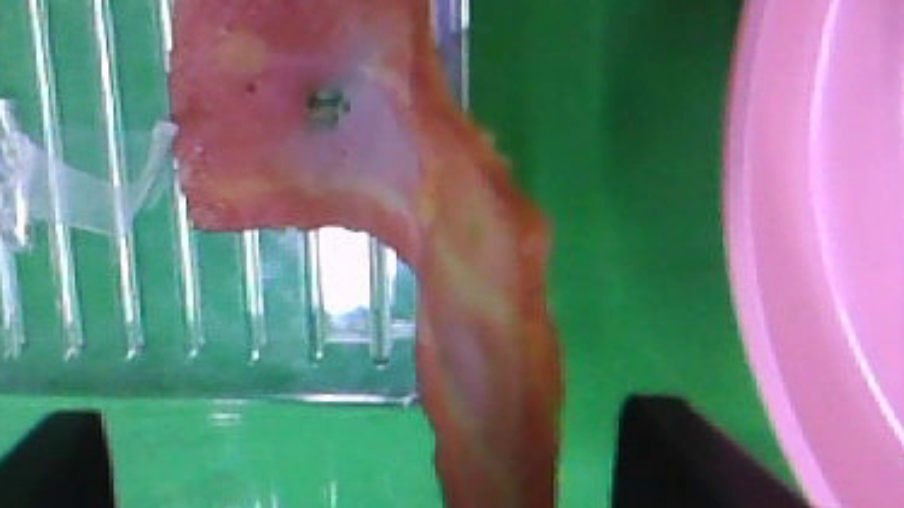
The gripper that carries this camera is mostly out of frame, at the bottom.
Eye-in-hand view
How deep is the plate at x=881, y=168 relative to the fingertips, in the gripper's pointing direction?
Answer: 0.060 m
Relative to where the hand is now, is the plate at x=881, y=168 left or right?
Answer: right
